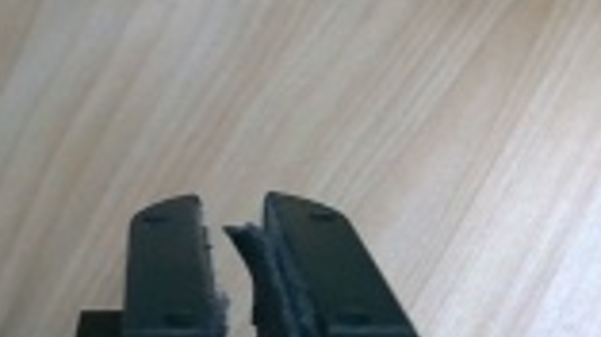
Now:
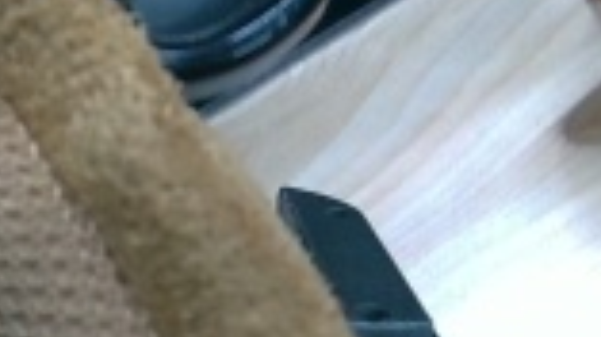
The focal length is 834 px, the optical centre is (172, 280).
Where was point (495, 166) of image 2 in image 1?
out of view
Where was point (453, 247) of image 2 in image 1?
[264, 106]
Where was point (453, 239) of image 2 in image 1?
[259, 95]
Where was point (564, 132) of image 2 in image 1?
out of view
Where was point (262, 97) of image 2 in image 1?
out of view
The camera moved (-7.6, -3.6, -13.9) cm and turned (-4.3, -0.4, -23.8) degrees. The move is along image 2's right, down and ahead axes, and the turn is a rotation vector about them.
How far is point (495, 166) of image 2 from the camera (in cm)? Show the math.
Same point in image 1: out of view, so can't triangulate
Depth ≈ 37.6 cm
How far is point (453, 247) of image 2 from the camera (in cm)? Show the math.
Same point in image 1: (264, 106)
Lens distortion: small
Corrected for the turn = (264, 106) rotated by (4.3, 0.4, 23.8) degrees = (348, 96)
Parallax in y = 96 - 247 = -151 px
Pixels from centre = 96 - 280 = -184 px
Depth = (focal length * move down - pixels from centre * move ahead) / parallax = (834 * (-3.6) - (-184) * (-13.9)) / (-151) = (-3002.4 - 2557.6) / (-151) = -5560 / (-151) = 36.8 cm
